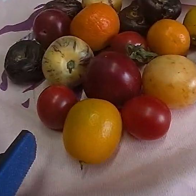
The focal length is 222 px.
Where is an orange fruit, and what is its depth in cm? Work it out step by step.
Location: (93, 130)
Opposite edges: (62, 131), (122, 131)
Size in pixels = 122 - 62 = 60 px
True size ≈ 3.5 cm
Depth = focal length · true size / size in pixels = 222 · 3.5 / 60 = 12.9 cm
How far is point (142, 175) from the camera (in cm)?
12.5
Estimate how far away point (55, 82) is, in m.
0.156
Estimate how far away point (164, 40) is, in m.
0.168
